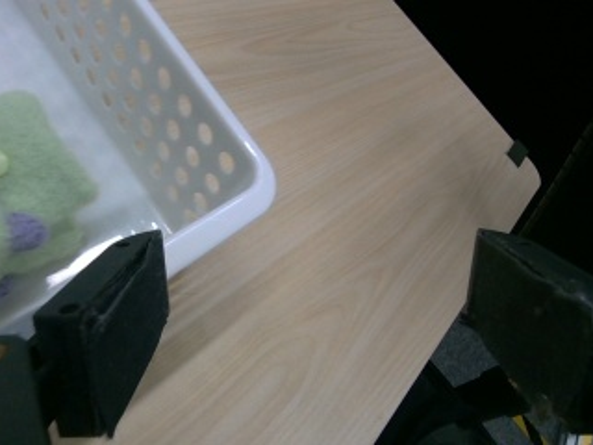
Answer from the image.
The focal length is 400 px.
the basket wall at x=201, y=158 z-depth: 17.0 cm.
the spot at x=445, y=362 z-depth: 101.6 cm.
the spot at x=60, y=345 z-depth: 5.9 cm.
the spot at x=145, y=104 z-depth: 18.2 cm.
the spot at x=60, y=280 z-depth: 17.3 cm.
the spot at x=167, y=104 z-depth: 17.1 cm.
